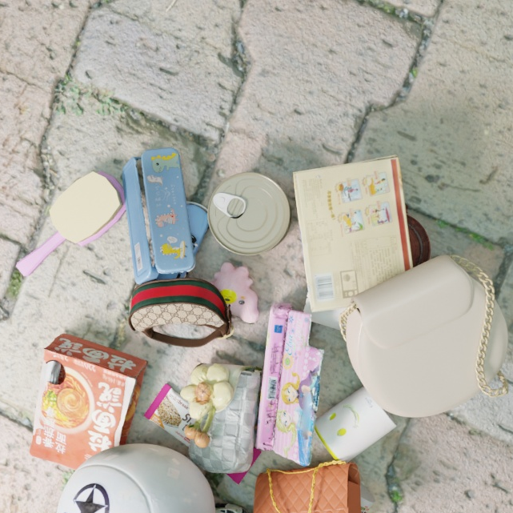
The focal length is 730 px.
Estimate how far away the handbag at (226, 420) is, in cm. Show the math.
Edges: (220, 364), (220, 473)
True span ≈ 17.1 cm
Span in pixels = 473 - 364 = 109 px
Depth = focal length * true span / span in pixels = 730 * 17.1 / 109 = 114.5 cm
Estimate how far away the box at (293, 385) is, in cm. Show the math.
Edges: (298, 310), (284, 458)
True span ≈ 22.8 cm
Span in pixels = sqrt((298 - 284)^2 + (458 - 310)^2) = 149 px
Depth = focal length * true span / span in pixels = 730 * 22.8 / 149 = 111.7 cm
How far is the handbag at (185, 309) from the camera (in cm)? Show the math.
Edges: (128, 318), (230, 318)
True span ≈ 16.3 cm
Span in pixels = 230 - 128 = 102 px
Depth = focal length * true span / span in pixels = 730 * 16.3 / 102 = 116.7 cm
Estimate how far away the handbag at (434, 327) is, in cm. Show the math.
Edges: (351, 363), (503, 314)
True span ≈ 22.2 cm
Span in pixels = sqrt((503 - 351)^2 + (363 - 314)^2) = 160 px
Depth = focal length * true span / span in pixels = 730 * 22.2 / 160 = 101.3 cm
